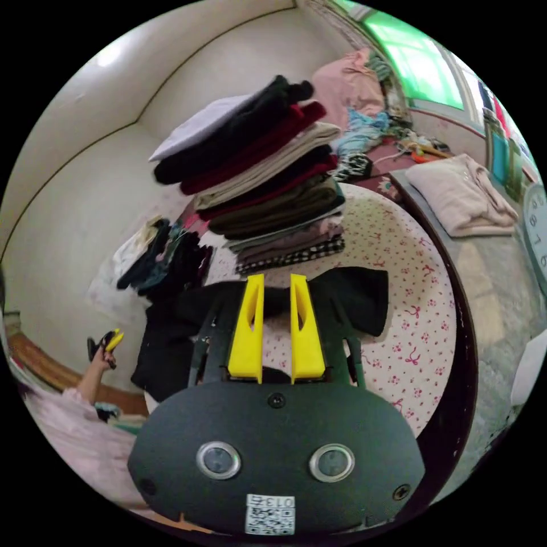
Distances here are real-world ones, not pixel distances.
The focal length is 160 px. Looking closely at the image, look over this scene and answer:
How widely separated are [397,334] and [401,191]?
0.460 meters

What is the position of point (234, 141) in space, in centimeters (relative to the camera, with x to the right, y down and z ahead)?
(-7.1, -24.1, 21.7)

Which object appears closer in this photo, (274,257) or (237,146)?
(237,146)

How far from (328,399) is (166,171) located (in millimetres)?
413

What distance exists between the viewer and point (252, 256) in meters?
0.487

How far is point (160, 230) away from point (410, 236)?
34.87 inches

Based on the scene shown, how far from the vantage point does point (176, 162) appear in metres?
0.235

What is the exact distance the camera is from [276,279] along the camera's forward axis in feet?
1.549

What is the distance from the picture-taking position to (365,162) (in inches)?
24.04

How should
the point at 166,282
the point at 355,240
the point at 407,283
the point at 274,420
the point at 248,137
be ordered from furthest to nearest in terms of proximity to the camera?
1. the point at 166,282
2. the point at 355,240
3. the point at 407,283
4. the point at 248,137
5. the point at 274,420

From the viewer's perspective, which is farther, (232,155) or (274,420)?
(232,155)

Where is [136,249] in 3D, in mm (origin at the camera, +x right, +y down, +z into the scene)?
(-574, -116, 513)

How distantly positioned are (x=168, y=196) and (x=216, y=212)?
8.675ft

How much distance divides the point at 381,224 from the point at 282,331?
1.333 feet

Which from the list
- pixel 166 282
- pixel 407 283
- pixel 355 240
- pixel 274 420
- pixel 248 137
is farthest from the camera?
pixel 166 282

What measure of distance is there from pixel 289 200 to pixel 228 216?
0.149 metres

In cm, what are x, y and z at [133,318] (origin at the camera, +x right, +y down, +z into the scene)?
(-180.1, 51.3, 152.2)

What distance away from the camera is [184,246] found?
0.649 meters

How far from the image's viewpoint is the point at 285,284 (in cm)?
44.6

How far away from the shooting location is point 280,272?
18.81 inches

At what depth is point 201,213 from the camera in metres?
0.355

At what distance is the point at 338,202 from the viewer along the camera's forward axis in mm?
331

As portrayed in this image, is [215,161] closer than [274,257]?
Yes
